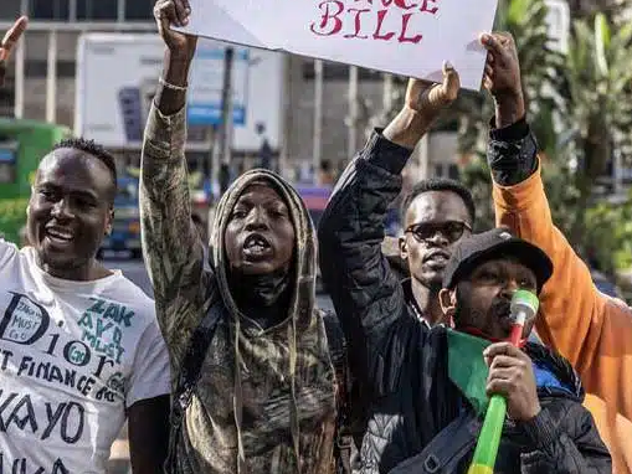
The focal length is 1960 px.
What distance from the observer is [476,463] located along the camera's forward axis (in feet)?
12.4

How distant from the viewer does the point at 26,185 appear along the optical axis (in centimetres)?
3822

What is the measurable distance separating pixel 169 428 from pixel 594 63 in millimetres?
21926

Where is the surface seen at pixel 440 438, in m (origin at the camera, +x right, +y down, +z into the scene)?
(0.25, 0.41, 3.99)

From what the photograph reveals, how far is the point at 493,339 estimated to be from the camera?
4122mm

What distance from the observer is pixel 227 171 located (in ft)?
128

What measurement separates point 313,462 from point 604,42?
2258cm

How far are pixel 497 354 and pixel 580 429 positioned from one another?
306mm

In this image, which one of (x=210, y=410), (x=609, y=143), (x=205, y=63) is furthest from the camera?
(x=205, y=63)

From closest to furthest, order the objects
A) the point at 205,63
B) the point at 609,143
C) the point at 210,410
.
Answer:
the point at 210,410 → the point at 609,143 → the point at 205,63

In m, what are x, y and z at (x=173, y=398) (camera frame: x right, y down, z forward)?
(-0.32, 0.37, 4.42)

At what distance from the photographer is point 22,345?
14.7ft

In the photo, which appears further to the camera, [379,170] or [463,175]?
[463,175]

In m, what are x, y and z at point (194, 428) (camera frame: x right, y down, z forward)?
(-0.27, 0.42, 4.31)

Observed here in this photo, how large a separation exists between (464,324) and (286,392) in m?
0.43

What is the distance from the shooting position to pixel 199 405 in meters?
4.31

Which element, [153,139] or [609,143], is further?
[609,143]

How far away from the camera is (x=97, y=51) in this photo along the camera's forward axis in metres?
47.8

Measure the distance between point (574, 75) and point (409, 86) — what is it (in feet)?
69.8

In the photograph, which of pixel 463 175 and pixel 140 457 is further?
pixel 463 175

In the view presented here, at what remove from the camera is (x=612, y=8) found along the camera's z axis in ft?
137

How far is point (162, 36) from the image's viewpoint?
455 centimetres

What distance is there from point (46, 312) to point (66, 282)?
106 mm
